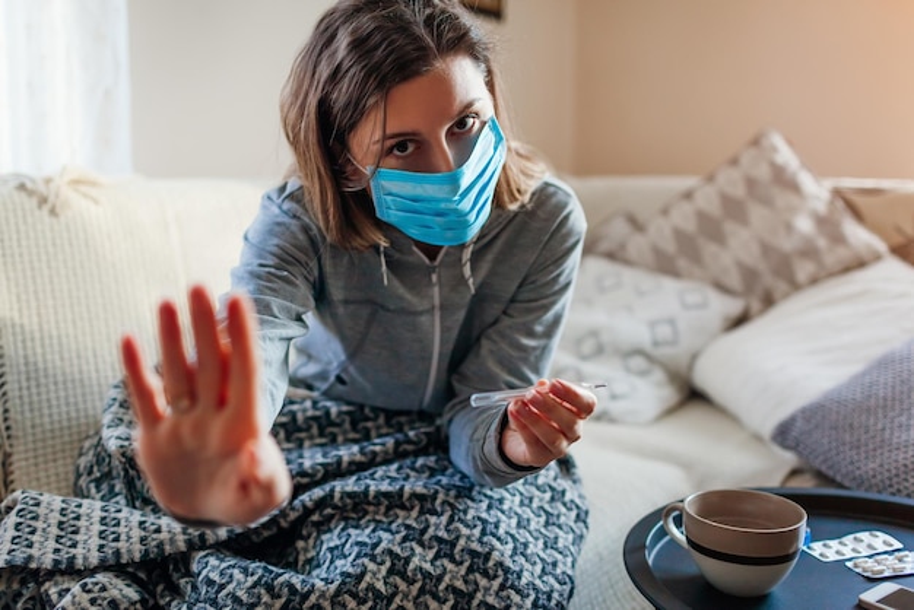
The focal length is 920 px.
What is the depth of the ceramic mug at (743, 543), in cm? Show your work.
Edge pixels: (663, 527), (807, 527)
Physical size ≈ 12.5 cm
Size in pixels = 807 - 663 = 144 px
Depth = focal length · physical size / size in pixels = 920 · 12.5 / 144 = 79.9 cm
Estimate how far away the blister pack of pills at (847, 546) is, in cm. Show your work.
Edge pixels: (810, 555), (894, 538)
Physical size ≈ 8.4 cm
Size in pixels = √((894 - 810)² + (555 - 538)²) = 86 px
Depth = focal length · physical size / size in pixels = 920 · 8.4 / 86 = 89.9 cm
